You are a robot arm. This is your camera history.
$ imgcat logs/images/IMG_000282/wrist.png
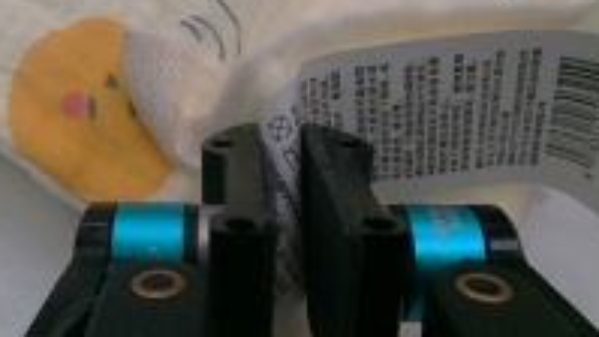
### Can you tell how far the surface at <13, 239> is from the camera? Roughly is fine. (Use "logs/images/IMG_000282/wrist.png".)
13 centimetres

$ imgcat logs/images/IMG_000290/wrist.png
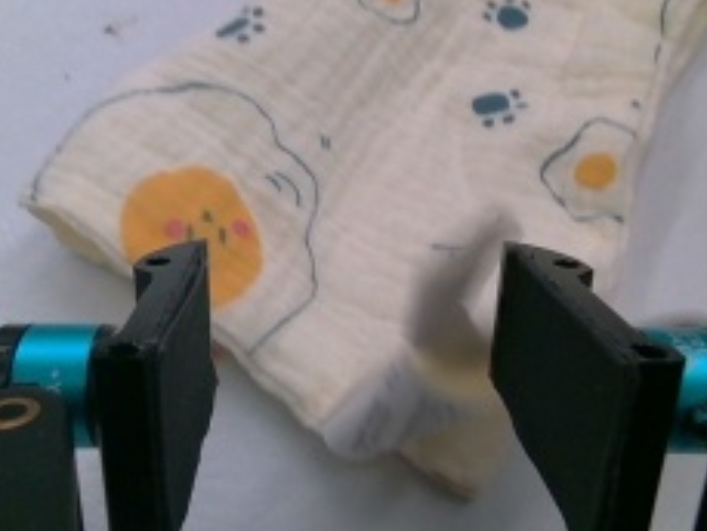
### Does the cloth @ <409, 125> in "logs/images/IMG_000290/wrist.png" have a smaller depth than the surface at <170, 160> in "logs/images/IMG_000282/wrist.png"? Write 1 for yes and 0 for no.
0

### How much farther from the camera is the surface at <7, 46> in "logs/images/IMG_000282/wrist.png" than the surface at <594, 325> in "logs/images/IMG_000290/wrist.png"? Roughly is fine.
5 centimetres

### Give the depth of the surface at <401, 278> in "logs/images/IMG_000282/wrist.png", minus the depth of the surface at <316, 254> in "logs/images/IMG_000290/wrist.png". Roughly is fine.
-10 centimetres

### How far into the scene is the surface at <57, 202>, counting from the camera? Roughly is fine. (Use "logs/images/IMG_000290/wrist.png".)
16 centimetres

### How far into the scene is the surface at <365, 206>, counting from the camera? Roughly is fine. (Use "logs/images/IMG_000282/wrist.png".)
8 centimetres

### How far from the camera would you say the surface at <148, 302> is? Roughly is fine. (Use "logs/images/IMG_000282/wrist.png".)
7 centimetres

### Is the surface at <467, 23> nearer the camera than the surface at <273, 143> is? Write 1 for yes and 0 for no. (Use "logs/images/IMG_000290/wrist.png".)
0

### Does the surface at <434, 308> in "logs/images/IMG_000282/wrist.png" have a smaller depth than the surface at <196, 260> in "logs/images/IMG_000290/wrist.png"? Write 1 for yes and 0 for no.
1

